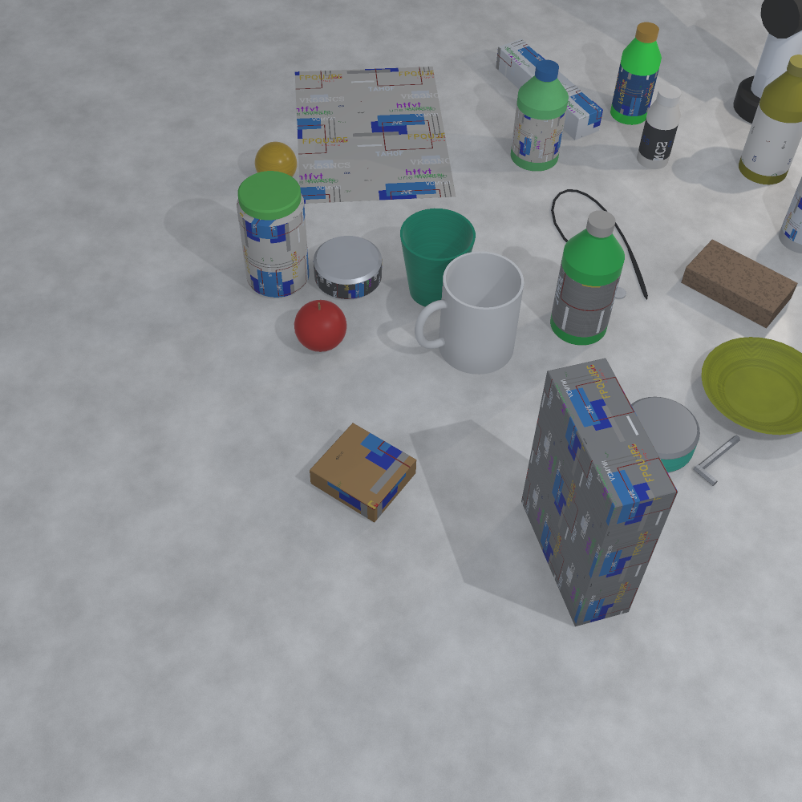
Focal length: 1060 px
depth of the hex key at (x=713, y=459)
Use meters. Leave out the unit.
1.16
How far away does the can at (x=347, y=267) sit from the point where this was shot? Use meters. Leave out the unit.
1.29
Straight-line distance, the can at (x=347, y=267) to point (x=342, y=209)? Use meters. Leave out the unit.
0.15
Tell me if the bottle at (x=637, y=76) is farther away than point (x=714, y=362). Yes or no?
yes
